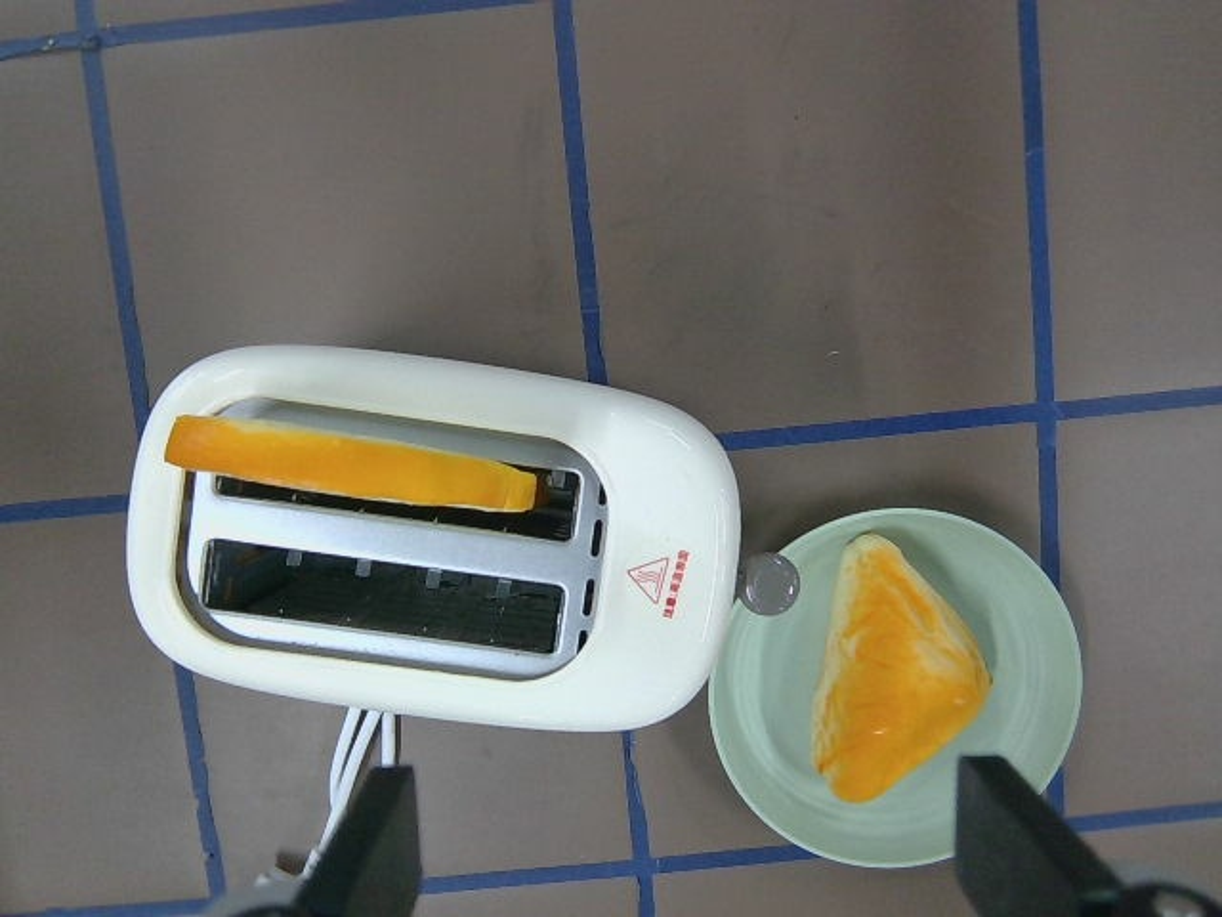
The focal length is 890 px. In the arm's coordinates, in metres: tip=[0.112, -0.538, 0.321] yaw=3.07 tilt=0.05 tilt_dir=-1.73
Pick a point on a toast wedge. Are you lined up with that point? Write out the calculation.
Toast wedge: pixel (894, 669)
Going straight down, the gripper lands at: (647, 593)
Error right in the picture: about 0.126 m
Error up in the picture: about -0.068 m
Picture right, in the arm's axes = (cos(yaw), sin(yaw)) = (cos(3.07), sin(3.07)) = (-0.997, 0.072)
Picture up, in the arm's axes = (-sin(yaw), cos(yaw)) = (-0.072, -0.997)
Move = error right * picture right + error up * picture up = 0.126 * (-0.997, 0.072) + (-0.068) * (-0.072, -0.997) = (-0.121, 0.077) m
Target = tip + move = (0.112, -0.538) + (-0.121, 0.077) = (-0.009, -0.461) m
Distance to move = sqrt((-0.121)^2 + 0.077^2) = 0.143 m
Lined up (within 0.02 m)? 0.143 >= 0.02, so no
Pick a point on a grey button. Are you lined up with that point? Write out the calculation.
Grey button: pixel (770, 585)
Going straight down, the gripper lands at: (647, 593)
Error right in the picture: about 0.048 m
Error up in the picture: about -0.004 m
Picture right, in the arm's axes = (cos(yaw), sin(yaw)) = (cos(3.07), sin(3.07)) = (-0.997, 0.072)
Picture up, in the arm's axes = (-sin(yaw), cos(yaw)) = (-0.072, -0.997)
Move = error right * picture right + error up * picture up = 0.048 * (-0.997, 0.072) + (-0.004) * (-0.072, -0.997) = (-0.048, 0.007) m
Target = tip + move = (0.112, -0.538) + (-0.048, 0.007) = (0.064, -0.531) m
Distance to move = sqrt((-0.048)^2 + 0.007^2) = 0.049 m
Lined up (within 0.02 m)? 0.049 >= 0.02, so no
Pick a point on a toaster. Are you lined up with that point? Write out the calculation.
Toaster: pixel (650, 488)
Going straight down, the gripper lands at: (647, 593)
Error right in the picture: about 0.002 m
Error up in the picture: about 0.037 m
Picture right, in the arm's axes = (cos(yaw), sin(yaw)) = (cos(3.07), sin(3.07)) = (-0.997, 0.072)
Picture up, in the arm's axes = (-sin(yaw), cos(yaw)) = (-0.072, -0.997)
Move = error right * picture right + error up * picture up = 0.002 * (-0.997, 0.072) + 0.037 * (-0.072, -0.997) = (-0.005, -0.037) m
Target = tip + move = (0.112, -0.538) + (-0.005, -0.037) = (0.107, -0.575) m
Distance to move = sqrt((-0.005)^2 + (-0.037)^2) = 0.037 m
Lined up (within 0.02 m)? 0.037 >= 0.02, so no
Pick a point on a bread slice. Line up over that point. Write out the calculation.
Bread slice: pixel (354, 465)
Going straight down, the gripper lands at: (647, 593)
Error right in the picture: about -0.080 m
Error up in the picture: about 0.052 m
Picture right, in the arm's axes = (cos(yaw), sin(yaw)) = (cos(3.07), sin(3.07)) = (-0.997, 0.072)
Picture up, in the arm's axes = (-sin(yaw), cos(yaw)) = (-0.072, -0.997)
Move = error right * picture right + error up * picture up = -0.080 * (-0.997, 0.072) + 0.052 * (-0.072, -0.997) = (0.076, -0.058) m
Target = tip + move = (0.112, -0.538) + (0.076, -0.058) = (0.188, -0.596) m
Distance to move = sqrt(0.076^2 + (-0.058)^2) = 0.096 m
Lined up before the move (within 0.02 m)? 0.096 >= 0.02, so no
